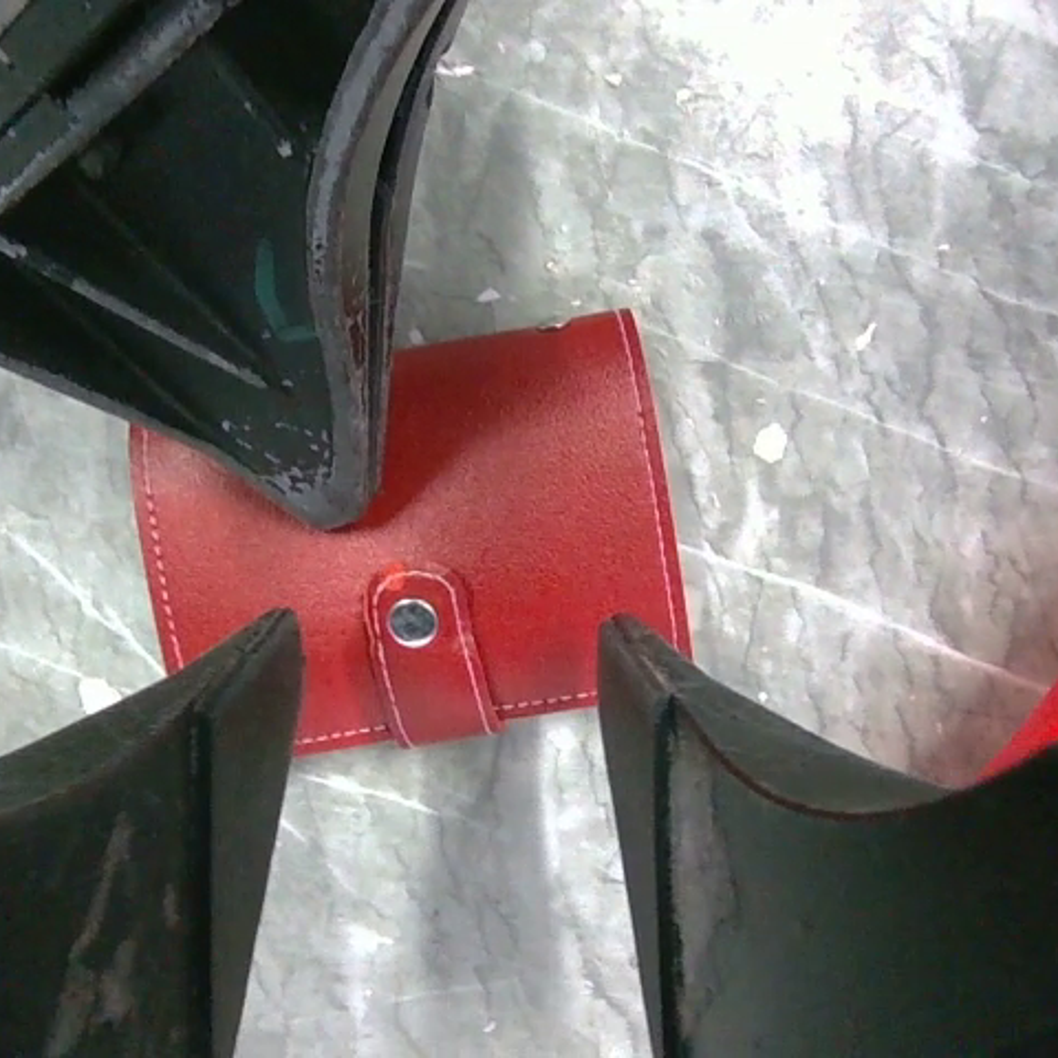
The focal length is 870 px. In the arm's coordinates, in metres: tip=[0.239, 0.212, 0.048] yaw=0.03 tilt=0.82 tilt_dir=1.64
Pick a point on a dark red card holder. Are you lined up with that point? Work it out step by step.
Dark red card holder: at (516, 527)
Going straight down, the gripper lands at: (469, 602)
Offset right in the image ≈ 0.008 m
Offset up in the image ≈ 0.015 m
Image right, in the arm's axes = (cos(yaw), sin(yaw)) = (cos(0.03), sin(0.03)) = (1.000, 0.030)
Image up, in the arm's axes = (-sin(yaw), cos(yaw)) = (-0.030, 1.000)
Move = offset right × image right + offset up × image up = 0.008 × (1.000, 0.030) + 0.015 × (-0.030, 1.000) = (0.008, 0.015) m
Goal = tip + move = (0.239, 0.212) + (0.008, 0.015) = (0.247, 0.227) m
Length of the move = √(0.008² + 0.015²) = 0.017 m
Lined up (within 0.02 m)? 0.017 < 0.02, so yes
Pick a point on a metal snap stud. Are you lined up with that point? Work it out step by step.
Metal snap stud: at (413, 622)
Going straight down, the gripper lands at: (469, 602)
Offset right in the image ≈ -0.011 m
Offset up in the image ≈ -0.004 m
Image right, in the arm's axes = (cos(yaw), sin(yaw)) = (cos(0.03), sin(0.03)) = (1.000, 0.030)
Image up, in the arm's axes = (-sin(yaw), cos(yaw)) = (-0.030, 1.000)
Move = offset right × image right + offset up × image up = -0.011 × (1.000, 0.030) + (-0.004) × (-0.030, 1.000) = (-0.011, -0.004) m
Goal = tip + move = (0.239, 0.212) + (-0.011, -0.004) = (0.228, 0.208) m
Length of the move = √((-0.011)² + (-0.004)²) = 0.012 m
Lined up (within 0.02 m)? 0.012 < 0.02, so yes
